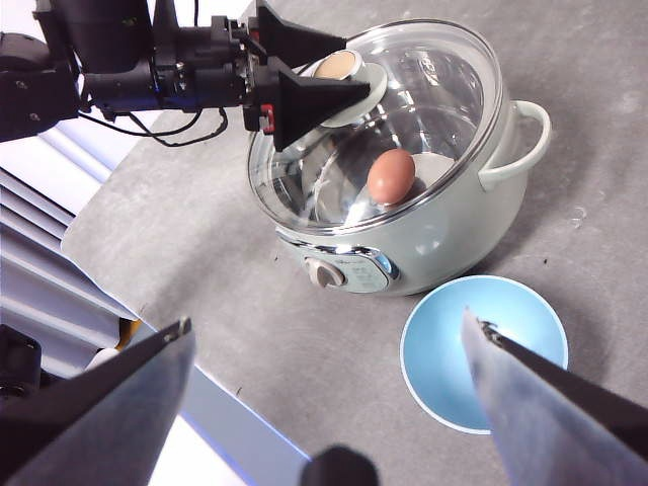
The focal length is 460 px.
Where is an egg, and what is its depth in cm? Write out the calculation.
Pixel: (392, 175)
Edges: (379, 202), (404, 151)
Size in pixels = sqrt((404 - 379)^2 + (202 - 151)^2) = 57 px
Actual size ≈ 5.4 cm
Distance from the camera = focal length * actual size / size in pixels = 460 * 5.4 / 57 = 43.6 cm
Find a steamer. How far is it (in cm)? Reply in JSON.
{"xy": [405, 233], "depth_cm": 33.9}
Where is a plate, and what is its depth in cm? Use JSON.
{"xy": [440, 349], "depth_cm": 38.1}
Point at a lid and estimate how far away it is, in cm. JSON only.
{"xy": [380, 122], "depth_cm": 46.9}
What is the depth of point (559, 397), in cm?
8.8
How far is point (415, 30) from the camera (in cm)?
40.0
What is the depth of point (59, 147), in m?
1.344
